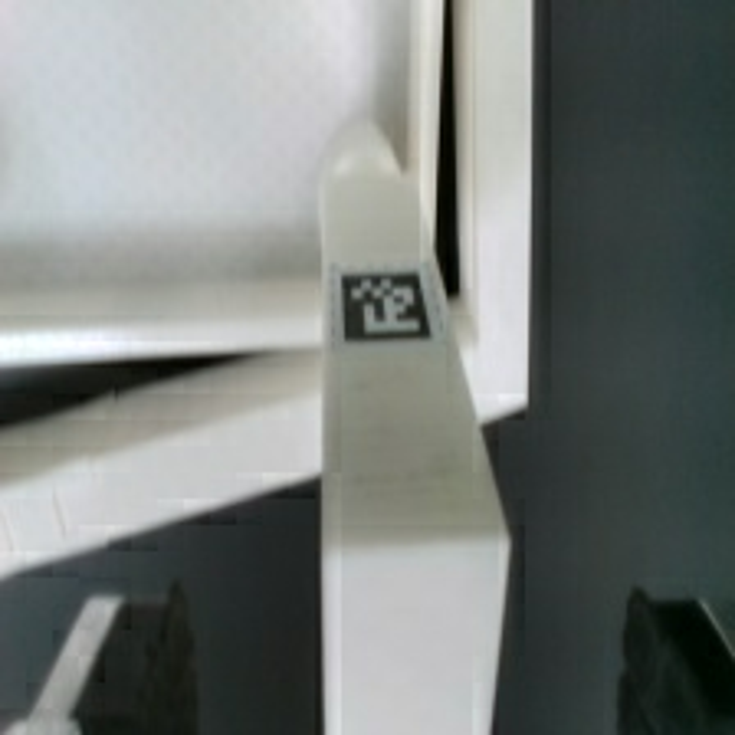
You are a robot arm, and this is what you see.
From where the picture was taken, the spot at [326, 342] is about 11.8 cm away.
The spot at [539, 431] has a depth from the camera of 25.3 cm.
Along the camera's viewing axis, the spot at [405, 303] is 12.6 cm out.
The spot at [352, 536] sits 8.5 cm from the camera.
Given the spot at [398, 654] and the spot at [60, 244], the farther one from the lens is the spot at [60, 244].
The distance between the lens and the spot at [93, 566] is 24.2 cm.
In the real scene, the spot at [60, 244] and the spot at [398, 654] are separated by 17.7 cm, point to point.
